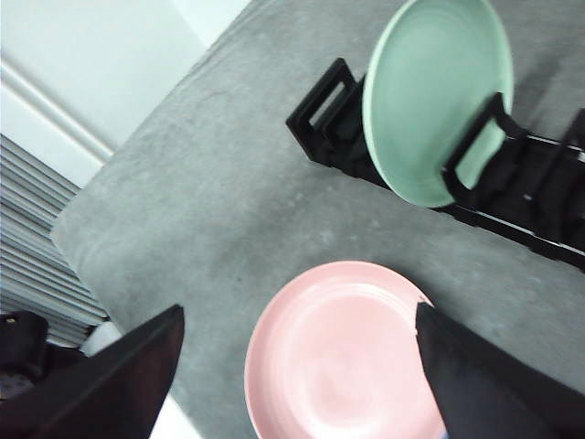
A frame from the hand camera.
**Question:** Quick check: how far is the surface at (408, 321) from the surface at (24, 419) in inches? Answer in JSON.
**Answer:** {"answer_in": 14.0}

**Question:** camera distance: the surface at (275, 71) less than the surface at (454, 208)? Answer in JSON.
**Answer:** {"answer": false}

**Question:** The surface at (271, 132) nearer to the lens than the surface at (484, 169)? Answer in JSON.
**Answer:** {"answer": false}

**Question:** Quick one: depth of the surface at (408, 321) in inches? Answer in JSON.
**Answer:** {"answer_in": 15.2}

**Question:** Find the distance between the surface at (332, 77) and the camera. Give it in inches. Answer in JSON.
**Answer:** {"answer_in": 21.2}

